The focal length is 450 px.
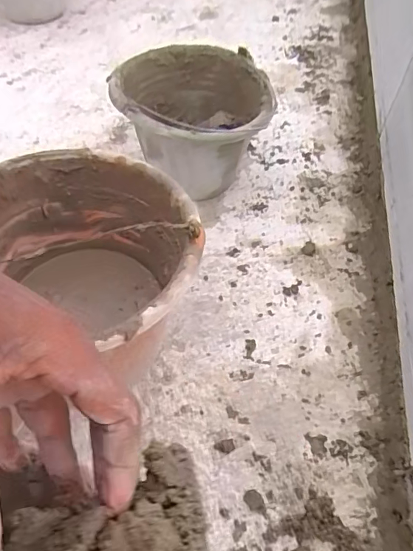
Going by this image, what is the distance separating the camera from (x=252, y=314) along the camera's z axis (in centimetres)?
63.9

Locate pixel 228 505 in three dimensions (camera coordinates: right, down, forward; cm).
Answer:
(2.3, 25.0, 47.2)

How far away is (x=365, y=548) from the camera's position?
44.8 cm

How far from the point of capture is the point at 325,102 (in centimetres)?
99.3

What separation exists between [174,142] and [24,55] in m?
0.605

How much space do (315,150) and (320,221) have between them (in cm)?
18.9

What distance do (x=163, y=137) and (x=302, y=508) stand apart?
50.0 cm

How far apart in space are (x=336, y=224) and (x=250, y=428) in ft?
1.250

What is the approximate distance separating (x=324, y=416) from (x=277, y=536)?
15.0 cm

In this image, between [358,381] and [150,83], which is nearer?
[358,381]

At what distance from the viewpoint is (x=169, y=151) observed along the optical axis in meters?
0.689

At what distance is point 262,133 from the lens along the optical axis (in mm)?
900

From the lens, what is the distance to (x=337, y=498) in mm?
480

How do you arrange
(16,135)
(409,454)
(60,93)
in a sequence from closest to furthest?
(409,454) < (16,135) < (60,93)

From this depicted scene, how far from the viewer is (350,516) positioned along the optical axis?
46.9 cm

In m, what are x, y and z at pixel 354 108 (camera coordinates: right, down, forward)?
(0.302, -0.337, 0.978)

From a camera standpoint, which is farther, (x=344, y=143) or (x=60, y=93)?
(x=60, y=93)

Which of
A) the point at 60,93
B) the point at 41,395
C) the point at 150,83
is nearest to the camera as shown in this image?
the point at 41,395

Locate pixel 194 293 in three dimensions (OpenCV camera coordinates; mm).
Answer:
(-19, 28, 655)

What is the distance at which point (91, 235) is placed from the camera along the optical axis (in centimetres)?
59.9

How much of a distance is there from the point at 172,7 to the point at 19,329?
4.225ft

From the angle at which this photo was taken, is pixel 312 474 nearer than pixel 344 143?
Yes

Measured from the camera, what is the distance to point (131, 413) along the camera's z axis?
19.5 centimetres
